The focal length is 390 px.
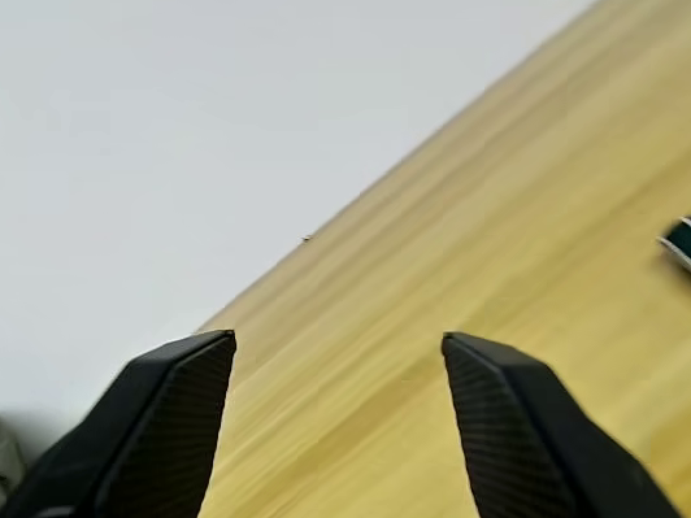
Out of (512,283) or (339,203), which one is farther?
(339,203)

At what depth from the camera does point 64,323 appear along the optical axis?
2.156 feet

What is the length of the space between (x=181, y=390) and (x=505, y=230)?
373 millimetres

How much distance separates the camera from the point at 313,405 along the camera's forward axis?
0.34m

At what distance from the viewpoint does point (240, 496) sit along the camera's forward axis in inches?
11.85

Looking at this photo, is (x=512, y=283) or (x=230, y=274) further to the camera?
(x=230, y=274)

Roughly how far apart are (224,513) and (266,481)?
46 mm

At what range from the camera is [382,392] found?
0.996 ft

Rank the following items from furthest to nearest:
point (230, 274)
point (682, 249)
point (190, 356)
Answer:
point (230, 274) > point (682, 249) > point (190, 356)

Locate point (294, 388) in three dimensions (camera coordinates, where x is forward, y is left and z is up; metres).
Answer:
(0.384, 0.052, -0.132)

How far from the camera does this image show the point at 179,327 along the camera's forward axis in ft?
2.37

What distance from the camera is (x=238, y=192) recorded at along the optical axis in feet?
2.28

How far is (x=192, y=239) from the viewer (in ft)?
2.27

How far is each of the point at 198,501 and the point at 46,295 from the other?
74.1 cm

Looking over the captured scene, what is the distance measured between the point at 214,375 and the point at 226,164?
0.65m

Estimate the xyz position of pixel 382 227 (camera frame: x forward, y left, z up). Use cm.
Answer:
(57.5, -5.3, 4.3)

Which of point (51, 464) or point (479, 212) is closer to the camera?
point (51, 464)

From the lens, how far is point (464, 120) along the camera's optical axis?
74.4 centimetres

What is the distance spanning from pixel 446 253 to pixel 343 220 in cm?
32.8

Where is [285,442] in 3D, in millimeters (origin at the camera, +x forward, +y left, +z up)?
(325, 52, -159)

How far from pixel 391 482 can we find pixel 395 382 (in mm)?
83

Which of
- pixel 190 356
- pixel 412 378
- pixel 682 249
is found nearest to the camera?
pixel 190 356

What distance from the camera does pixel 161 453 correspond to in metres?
0.06
